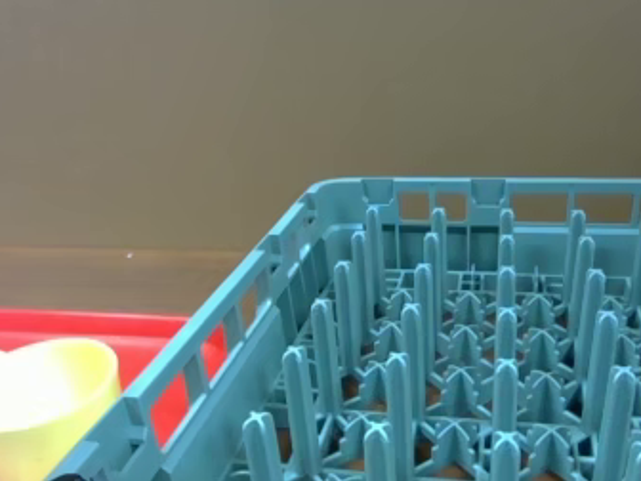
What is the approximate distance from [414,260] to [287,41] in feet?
0.781

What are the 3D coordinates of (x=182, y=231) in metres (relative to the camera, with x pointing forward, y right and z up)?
(0.700, -0.148, 0.008)

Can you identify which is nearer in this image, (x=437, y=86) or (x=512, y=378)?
(x=512, y=378)

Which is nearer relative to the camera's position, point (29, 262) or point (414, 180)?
point (414, 180)

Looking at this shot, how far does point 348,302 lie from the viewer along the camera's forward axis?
415 millimetres

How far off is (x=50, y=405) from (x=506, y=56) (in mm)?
452

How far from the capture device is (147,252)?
0.705 m

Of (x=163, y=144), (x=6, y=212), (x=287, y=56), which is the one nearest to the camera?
(x=287, y=56)

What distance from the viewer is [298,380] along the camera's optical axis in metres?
0.312

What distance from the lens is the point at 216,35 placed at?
61.4 centimetres

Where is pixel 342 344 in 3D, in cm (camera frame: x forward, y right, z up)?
(42.4, 1.6, -7.2)

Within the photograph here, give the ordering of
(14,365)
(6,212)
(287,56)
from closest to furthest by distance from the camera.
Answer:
1. (14,365)
2. (287,56)
3. (6,212)

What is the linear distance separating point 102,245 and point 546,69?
0.512 m

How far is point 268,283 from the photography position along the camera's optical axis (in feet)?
1.375

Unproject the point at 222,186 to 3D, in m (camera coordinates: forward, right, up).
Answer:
(0.668, -0.100, 0.056)

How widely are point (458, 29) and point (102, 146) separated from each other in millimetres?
388

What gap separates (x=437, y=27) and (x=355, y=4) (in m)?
0.077

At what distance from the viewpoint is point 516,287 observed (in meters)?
0.515

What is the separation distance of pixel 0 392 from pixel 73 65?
439 millimetres

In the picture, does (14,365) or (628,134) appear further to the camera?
(628,134)

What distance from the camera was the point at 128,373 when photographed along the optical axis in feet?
1.551

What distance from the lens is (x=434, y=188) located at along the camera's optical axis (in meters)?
0.526

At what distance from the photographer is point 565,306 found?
0.471m
